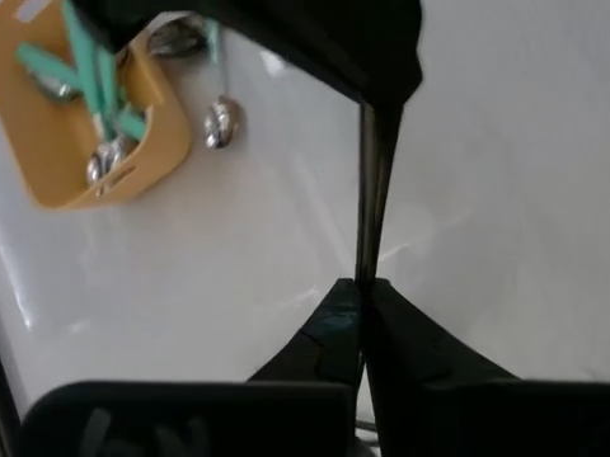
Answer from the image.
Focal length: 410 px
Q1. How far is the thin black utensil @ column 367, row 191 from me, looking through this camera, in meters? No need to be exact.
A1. Approx. 0.10 meters

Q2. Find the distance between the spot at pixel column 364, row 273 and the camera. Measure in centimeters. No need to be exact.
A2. Approx. 10 centimeters

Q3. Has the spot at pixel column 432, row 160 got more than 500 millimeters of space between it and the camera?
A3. No

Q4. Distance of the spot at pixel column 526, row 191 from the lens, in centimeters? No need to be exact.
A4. Approx. 30 centimeters

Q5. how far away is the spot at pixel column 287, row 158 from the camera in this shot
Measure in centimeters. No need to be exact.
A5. Approx. 37 centimeters

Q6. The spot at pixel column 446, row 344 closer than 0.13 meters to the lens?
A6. Yes

